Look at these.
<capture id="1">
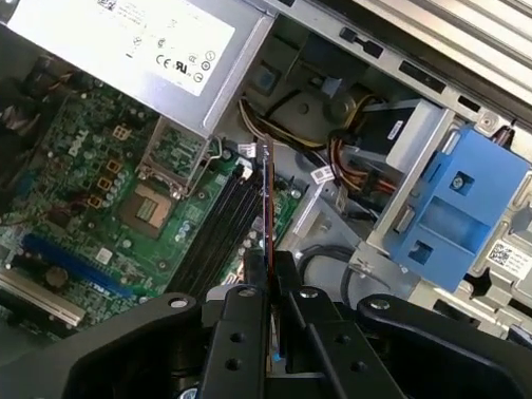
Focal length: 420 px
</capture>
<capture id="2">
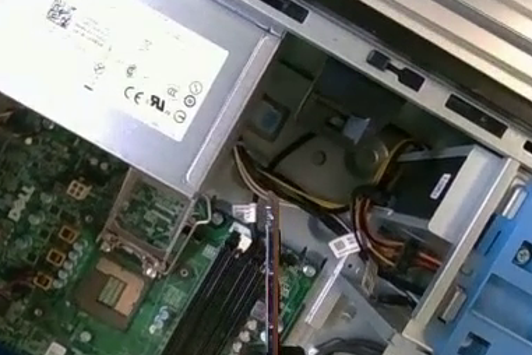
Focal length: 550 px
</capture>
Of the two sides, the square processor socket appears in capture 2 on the left.
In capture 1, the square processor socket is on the left.
